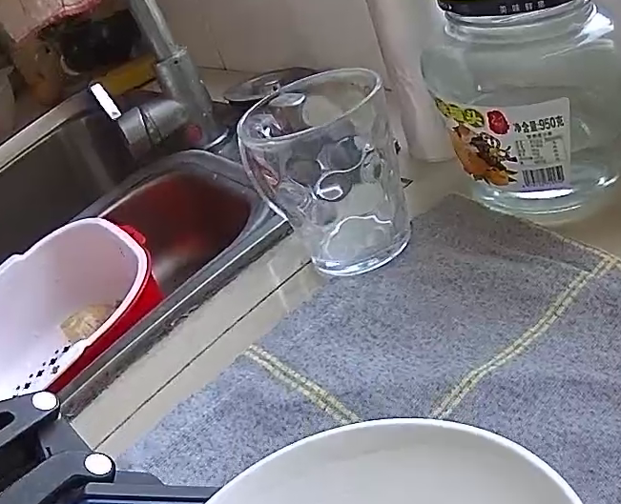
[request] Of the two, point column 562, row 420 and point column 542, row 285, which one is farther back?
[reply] point column 542, row 285
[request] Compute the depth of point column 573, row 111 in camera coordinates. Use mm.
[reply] 349 mm
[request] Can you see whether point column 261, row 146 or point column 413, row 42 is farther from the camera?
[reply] point column 413, row 42
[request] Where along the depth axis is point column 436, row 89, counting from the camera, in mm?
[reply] 379 mm
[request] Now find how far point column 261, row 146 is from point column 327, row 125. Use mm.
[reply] 35 mm
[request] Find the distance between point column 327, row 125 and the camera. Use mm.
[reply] 347 mm
